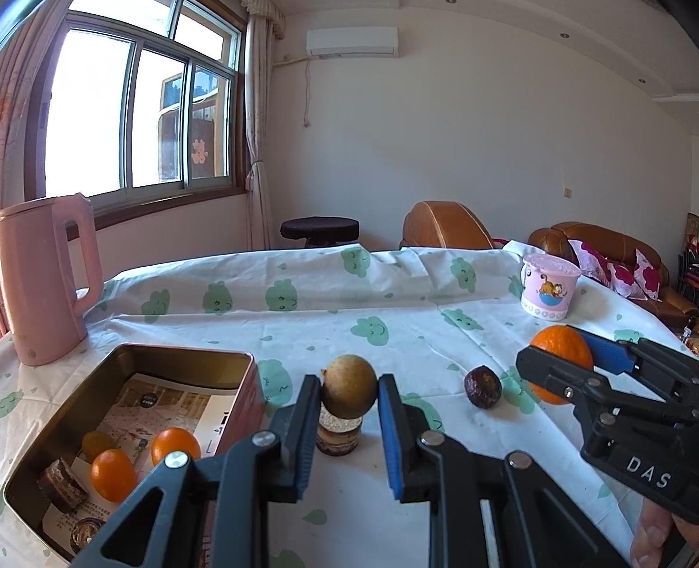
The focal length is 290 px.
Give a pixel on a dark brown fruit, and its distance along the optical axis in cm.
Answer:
(483, 388), 21.4 cm

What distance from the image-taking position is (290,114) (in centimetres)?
226.0

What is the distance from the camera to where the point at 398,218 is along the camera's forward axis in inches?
97.94

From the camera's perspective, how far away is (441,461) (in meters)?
0.066

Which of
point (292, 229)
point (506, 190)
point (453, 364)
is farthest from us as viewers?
point (506, 190)

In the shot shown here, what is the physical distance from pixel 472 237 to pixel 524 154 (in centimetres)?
162.9

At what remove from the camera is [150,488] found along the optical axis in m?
0.047

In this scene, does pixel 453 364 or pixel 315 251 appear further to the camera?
pixel 315 251

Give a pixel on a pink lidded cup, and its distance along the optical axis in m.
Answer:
(547, 292), 0.366 m

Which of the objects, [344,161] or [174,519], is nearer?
[174,519]

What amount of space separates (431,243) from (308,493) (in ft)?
4.621

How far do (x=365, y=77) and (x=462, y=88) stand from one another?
0.854 meters

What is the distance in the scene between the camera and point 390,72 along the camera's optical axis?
6.706ft

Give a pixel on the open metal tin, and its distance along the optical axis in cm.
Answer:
[186, 356], 21.7 cm

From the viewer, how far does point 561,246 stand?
1947mm

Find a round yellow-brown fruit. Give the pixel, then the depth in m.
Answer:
(349, 385), 0.110 m

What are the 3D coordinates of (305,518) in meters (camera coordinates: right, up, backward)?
(-0.026, -0.136, -0.128)

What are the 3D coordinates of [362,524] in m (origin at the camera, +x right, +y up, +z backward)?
(0.008, -0.137, -0.125)

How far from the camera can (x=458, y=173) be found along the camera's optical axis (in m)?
2.283

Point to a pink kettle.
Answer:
(43, 280)

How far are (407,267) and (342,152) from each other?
7.266 ft

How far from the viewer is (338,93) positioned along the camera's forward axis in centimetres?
217.0
